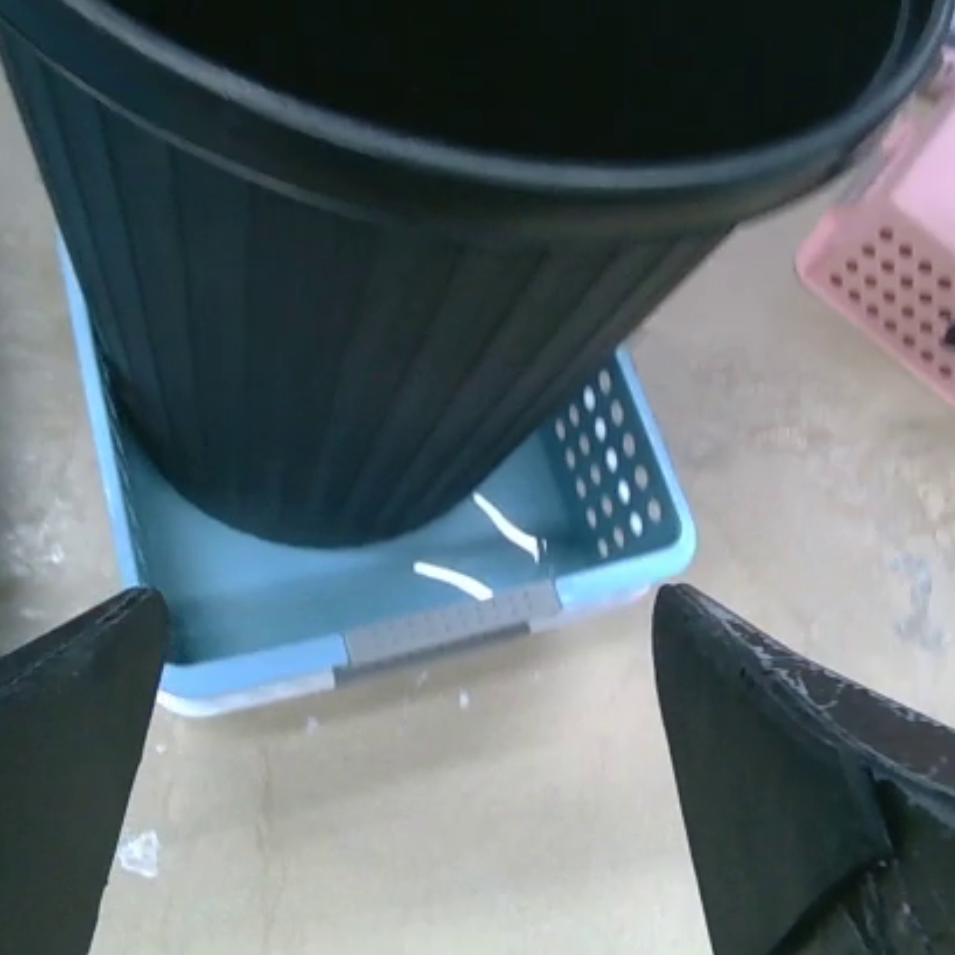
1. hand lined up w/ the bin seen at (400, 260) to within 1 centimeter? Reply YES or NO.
NO
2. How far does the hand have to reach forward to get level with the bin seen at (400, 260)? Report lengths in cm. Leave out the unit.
6.5
